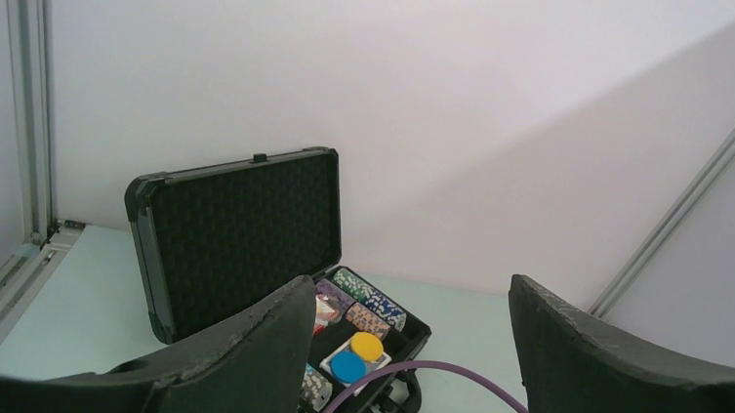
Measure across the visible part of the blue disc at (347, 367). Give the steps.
Real size: about 4.4 cm
Endpoints: (335, 355), (358, 378)
Apparent size = sqrt((358 - 335)^2 + (378 - 355)^2) = 33 px
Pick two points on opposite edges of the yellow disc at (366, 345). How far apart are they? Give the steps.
Real size: about 4.9 cm
Endpoints: (353, 336), (379, 355)
Apparent size = sqrt((379 - 353)^2 + (355 - 336)^2) = 32 px
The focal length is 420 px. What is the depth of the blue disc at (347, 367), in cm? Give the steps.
Depth = focal length * real size / apparent size = 420 * 4.4 / 33 = 56.0 cm
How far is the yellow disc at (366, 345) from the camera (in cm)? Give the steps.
Depth = focal length * real size / apparent size = 420 * 4.9 / 32 = 64.3 cm
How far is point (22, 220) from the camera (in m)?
0.631
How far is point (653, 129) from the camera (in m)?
0.828
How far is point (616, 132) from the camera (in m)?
0.814
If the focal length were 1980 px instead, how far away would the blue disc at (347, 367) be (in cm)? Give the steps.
Depth = focal length * real size / apparent size = 1980 * 4.4 / 33 = 264.0 cm
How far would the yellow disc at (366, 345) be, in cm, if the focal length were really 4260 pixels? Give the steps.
Depth = focal length * real size / apparent size = 4260 * 4.9 / 32 = 652.3 cm
